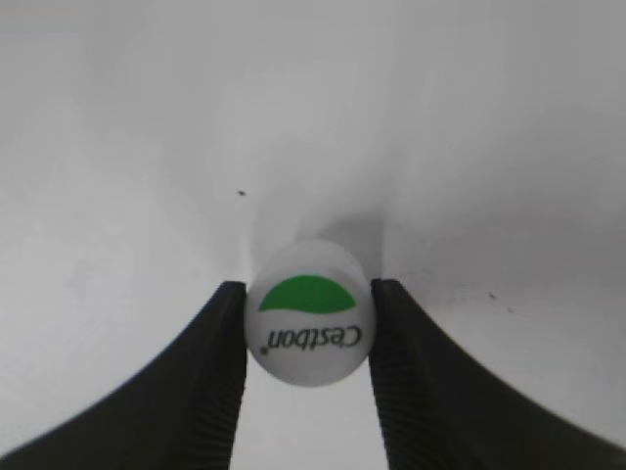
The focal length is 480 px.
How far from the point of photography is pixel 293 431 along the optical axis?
0.140 metres

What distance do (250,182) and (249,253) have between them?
0.75 inches

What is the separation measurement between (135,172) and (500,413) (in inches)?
4.04

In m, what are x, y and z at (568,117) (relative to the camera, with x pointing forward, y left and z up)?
(0.107, -0.056, 0.022)

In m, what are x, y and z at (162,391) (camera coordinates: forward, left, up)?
(0.074, 0.023, -0.026)

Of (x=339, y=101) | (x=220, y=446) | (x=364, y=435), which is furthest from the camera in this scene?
(x=364, y=435)

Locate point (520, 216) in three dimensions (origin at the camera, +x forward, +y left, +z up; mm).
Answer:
(116, -49, 0)

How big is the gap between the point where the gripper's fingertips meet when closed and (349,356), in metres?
0.019

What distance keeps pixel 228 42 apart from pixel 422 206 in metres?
0.061

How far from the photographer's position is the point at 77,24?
118 mm

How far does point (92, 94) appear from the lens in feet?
0.404

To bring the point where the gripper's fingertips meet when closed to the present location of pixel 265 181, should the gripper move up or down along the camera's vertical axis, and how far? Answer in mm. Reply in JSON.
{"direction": "up", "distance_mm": 35}

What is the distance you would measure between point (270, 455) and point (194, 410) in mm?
85

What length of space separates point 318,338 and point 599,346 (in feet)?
0.237

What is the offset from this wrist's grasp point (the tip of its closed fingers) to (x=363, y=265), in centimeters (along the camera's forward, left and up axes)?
(0.4, -1.4, 1.3)

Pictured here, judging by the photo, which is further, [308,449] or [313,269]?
[308,449]

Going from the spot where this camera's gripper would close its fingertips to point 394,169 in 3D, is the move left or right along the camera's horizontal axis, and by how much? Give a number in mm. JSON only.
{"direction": "right", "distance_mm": 21}

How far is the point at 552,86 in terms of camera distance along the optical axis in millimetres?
106

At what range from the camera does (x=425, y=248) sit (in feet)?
0.398

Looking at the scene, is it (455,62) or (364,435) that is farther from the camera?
(364,435)

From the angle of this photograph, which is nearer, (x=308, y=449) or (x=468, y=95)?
(x=468, y=95)

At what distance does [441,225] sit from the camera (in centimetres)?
11.9

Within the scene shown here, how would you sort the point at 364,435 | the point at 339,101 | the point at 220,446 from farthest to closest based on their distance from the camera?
the point at 364,435 > the point at 339,101 > the point at 220,446

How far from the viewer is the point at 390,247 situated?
12.3 centimetres

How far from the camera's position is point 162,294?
13.6 centimetres

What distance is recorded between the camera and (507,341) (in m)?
0.126
